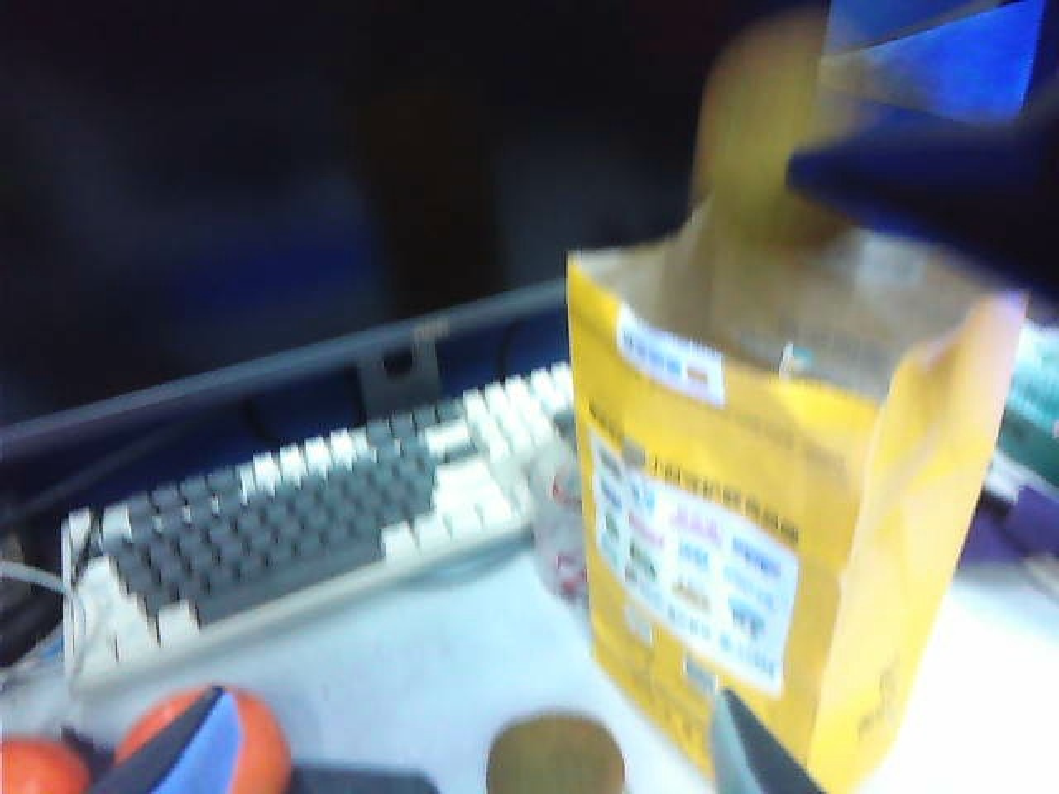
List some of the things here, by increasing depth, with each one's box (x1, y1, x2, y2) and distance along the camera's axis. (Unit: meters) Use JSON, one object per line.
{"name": "yellow paper bag", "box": [568, 203, 1024, 792], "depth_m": 0.253}
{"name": "red tomato", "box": [116, 688, 291, 794], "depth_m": 0.357}
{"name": "black monitor", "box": [0, 0, 731, 462], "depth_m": 0.391}
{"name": "white and gray keyboard", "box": [63, 364, 573, 688], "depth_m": 0.502}
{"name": "clear plastic cup", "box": [531, 448, 587, 602], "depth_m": 0.523}

